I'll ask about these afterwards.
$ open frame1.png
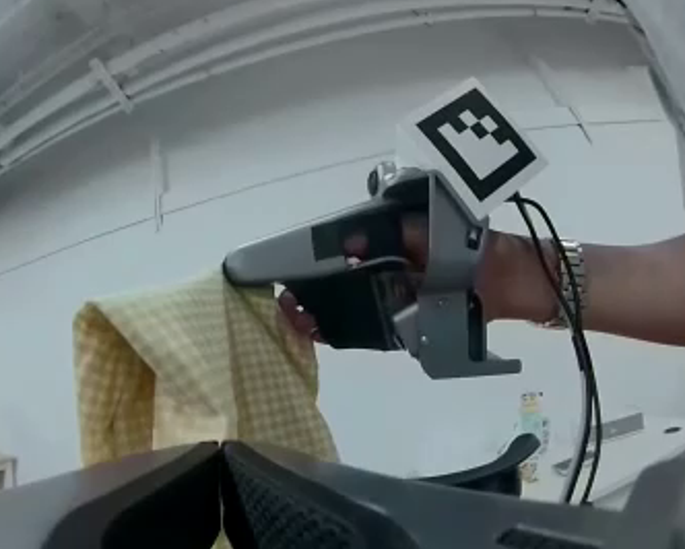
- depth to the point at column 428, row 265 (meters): 0.17
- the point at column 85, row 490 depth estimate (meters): 0.05
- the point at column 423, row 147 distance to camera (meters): 0.17
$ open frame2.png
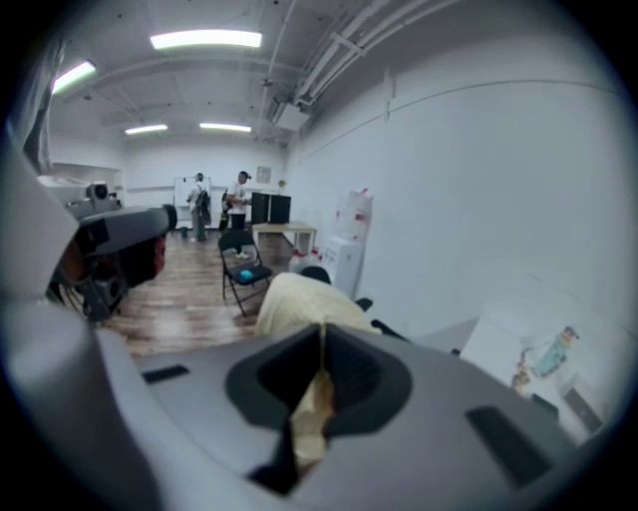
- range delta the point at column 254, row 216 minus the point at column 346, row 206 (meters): 0.75
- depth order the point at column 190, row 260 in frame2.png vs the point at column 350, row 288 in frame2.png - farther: point at column 190, row 260 in frame2.png
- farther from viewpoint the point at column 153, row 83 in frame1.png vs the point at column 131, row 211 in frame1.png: point at column 131, row 211 in frame1.png
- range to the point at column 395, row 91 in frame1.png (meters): 1.77
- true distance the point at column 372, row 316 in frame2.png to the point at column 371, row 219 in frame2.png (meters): 0.97
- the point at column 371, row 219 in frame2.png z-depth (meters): 1.40
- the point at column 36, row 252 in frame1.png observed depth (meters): 1.50
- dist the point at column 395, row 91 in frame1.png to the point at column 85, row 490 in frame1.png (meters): 2.08
